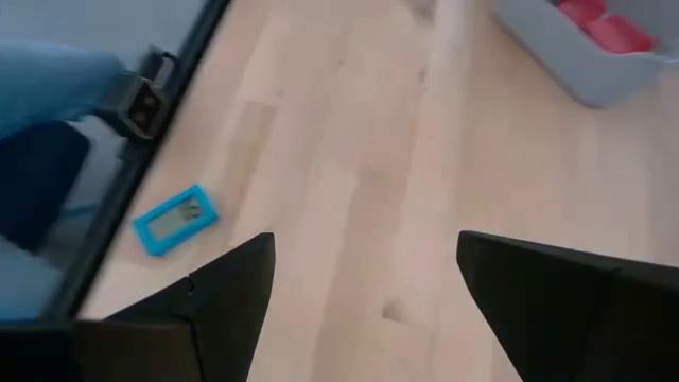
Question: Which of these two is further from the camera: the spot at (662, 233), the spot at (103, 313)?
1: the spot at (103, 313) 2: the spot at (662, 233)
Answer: 2

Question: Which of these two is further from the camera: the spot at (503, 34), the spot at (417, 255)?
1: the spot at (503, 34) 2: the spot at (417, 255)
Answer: 1

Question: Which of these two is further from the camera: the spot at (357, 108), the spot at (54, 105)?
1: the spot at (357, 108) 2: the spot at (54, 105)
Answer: 1

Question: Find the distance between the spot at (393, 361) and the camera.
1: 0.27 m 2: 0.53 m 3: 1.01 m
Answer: 1

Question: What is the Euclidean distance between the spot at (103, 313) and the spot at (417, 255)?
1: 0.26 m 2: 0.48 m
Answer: 1

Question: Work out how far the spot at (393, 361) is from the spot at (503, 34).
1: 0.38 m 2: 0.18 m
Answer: 1

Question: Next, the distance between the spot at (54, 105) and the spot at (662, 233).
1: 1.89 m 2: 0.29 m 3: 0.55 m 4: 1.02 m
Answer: 3

